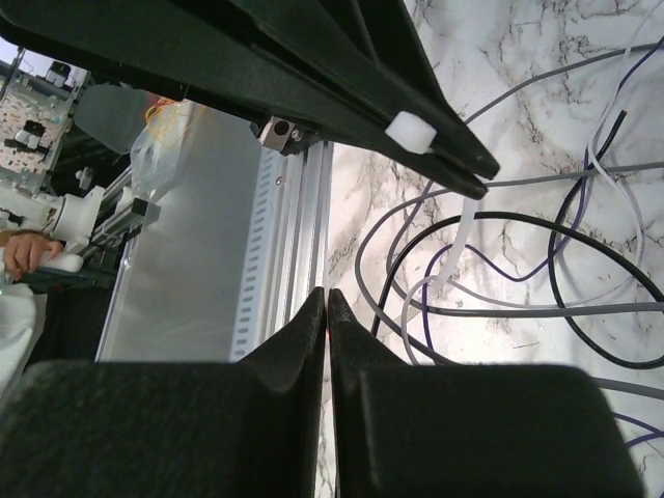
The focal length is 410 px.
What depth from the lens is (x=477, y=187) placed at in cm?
9.3

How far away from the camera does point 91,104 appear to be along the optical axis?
76.16 inches

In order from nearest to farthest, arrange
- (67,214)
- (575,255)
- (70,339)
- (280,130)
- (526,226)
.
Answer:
(280,130), (575,255), (526,226), (70,339), (67,214)

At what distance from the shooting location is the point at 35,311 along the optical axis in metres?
0.789

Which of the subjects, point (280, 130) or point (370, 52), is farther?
point (280, 130)

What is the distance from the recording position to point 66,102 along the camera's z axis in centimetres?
303.1

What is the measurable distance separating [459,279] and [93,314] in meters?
0.795

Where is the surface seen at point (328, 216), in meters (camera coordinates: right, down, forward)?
(-0.005, -0.030, 0.355)

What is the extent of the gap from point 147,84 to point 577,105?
22.2cm

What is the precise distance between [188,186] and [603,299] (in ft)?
1.891

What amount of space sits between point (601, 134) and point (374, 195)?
0.512 feet

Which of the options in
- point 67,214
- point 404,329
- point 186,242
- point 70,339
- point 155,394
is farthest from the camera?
point 67,214

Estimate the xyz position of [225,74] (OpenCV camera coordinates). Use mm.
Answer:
(-27, -43, 99)

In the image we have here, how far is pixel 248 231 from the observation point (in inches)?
17.67

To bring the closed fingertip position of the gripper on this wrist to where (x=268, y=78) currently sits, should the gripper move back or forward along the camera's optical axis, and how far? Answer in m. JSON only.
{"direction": "back", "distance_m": 0.052}

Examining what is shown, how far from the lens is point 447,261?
244 millimetres

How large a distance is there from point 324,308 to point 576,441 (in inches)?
3.82

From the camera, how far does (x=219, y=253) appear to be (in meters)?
0.483

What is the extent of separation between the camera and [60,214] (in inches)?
34.76

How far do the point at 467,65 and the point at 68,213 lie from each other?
0.909 metres

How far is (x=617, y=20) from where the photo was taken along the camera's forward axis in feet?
0.740

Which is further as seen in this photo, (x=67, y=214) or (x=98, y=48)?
(x=67, y=214)

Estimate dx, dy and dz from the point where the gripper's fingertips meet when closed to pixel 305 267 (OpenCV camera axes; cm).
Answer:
(-1.9, -0.4, 20.8)

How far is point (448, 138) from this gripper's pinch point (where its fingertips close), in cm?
8.0

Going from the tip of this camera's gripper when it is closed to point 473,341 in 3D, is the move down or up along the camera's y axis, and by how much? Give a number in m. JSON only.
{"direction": "down", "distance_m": 0.033}

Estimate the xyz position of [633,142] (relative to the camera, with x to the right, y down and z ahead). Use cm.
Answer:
(14.9, -5.4, 20.1)

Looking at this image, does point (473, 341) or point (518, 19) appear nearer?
point (473, 341)
